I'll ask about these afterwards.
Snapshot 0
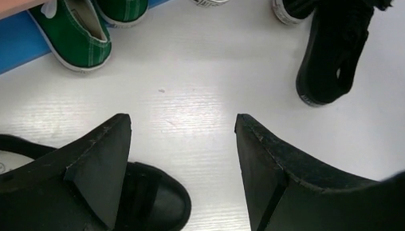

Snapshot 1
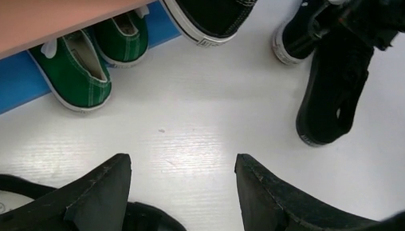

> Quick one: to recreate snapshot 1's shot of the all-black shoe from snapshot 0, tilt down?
No.
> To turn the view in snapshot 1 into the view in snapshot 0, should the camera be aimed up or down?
Down.
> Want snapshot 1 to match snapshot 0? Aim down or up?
Down.
